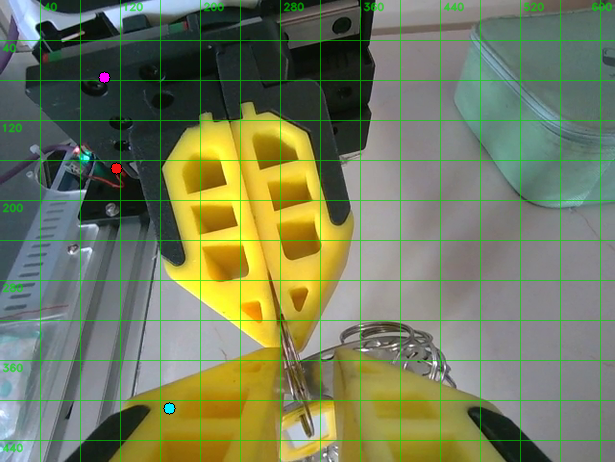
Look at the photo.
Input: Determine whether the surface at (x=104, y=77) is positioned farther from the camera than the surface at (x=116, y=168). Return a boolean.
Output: false
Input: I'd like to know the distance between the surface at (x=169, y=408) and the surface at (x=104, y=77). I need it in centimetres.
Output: 8.7
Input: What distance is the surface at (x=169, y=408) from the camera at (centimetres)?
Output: 6.3
